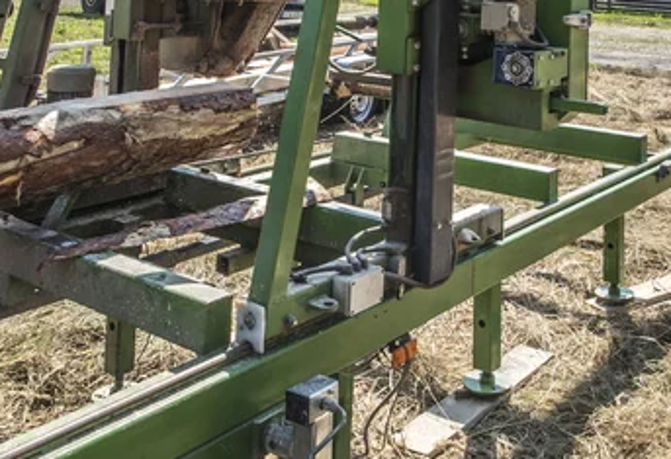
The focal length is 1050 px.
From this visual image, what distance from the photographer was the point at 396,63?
285 centimetres

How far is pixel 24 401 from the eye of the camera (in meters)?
4.03

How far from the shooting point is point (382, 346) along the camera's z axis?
301cm

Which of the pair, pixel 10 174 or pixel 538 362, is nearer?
pixel 10 174

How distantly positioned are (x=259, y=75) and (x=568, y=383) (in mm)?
3971

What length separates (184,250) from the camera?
3636mm

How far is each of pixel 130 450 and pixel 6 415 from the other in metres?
1.93

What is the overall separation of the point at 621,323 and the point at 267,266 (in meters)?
2.76

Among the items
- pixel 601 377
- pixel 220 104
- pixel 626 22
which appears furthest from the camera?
pixel 626 22

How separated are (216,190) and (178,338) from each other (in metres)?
1.10

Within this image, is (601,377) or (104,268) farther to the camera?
(601,377)

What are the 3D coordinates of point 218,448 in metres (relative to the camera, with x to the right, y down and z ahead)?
(-0.27, 0.51, 2.44)

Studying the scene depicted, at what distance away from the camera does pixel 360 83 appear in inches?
253

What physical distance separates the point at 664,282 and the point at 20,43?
10.5 feet

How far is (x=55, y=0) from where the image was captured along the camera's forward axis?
11.6ft

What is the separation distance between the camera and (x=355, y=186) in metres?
4.60

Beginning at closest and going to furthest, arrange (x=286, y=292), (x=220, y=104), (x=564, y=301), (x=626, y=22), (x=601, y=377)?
(x=286, y=292) < (x=220, y=104) < (x=601, y=377) < (x=564, y=301) < (x=626, y=22)

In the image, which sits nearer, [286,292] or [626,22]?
[286,292]

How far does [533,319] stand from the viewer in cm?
489

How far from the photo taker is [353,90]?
23.0 feet

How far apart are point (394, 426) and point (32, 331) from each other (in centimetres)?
168

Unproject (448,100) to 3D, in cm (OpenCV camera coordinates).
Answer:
(32, -37, 299)

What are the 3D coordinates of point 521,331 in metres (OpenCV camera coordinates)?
(0.86, 0.47, 4.77)
